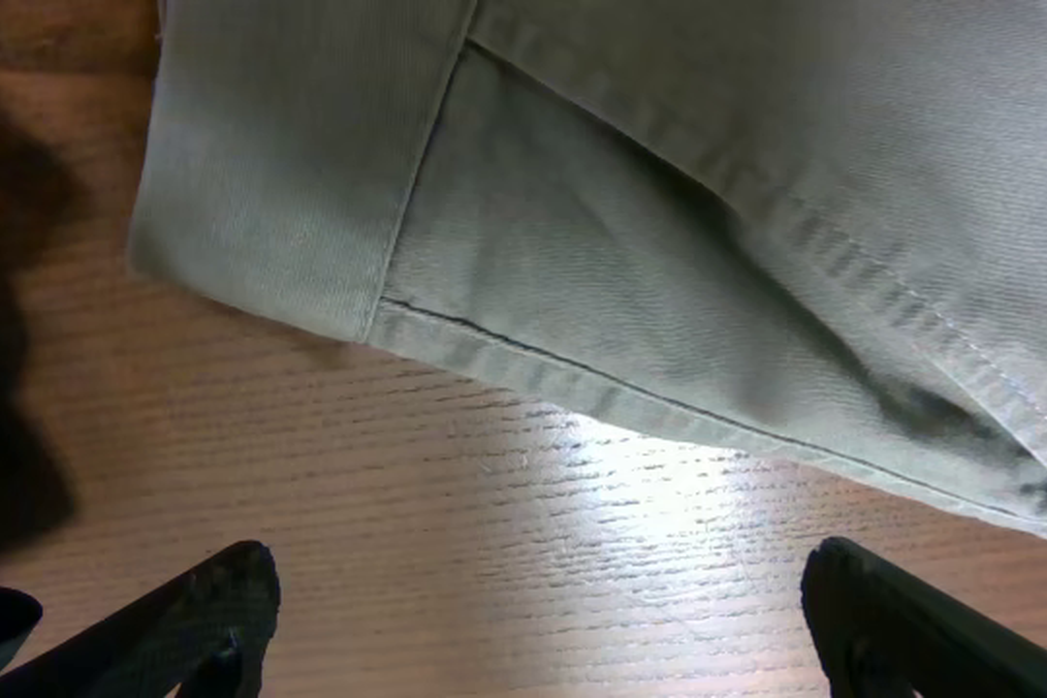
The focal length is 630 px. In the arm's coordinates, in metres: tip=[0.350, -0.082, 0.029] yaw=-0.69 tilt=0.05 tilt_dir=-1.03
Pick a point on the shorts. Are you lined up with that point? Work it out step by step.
Shorts: at (697, 231)
Where the gripper would land: (531, 424)
Gap right in the picture ≈ 0.028 m
Gap up in the picture ≈ 0.043 m
Picture right, in the arm's axes = (cos(yaw), sin(yaw)) = (cos(-0.69), sin(-0.69)) = (0.771, -0.637)
Picture up, in the arm's axes = (-sin(yaw), cos(yaw)) = (0.637, 0.771)
Move = gap right · picture right + gap up · picture up = 0.028 · (0.771, -0.637) + 0.043 · (0.637, 0.771) = (0.049, 0.015) m
Goal = tip + move = (0.350, -0.082) + (0.049, 0.015) = (0.399, -0.067) m
Distance to move = √(0.049² + 0.015²) = 0.051 m
Lined up (within 0.02 m)? 0.051 ≥ 0.02, so no
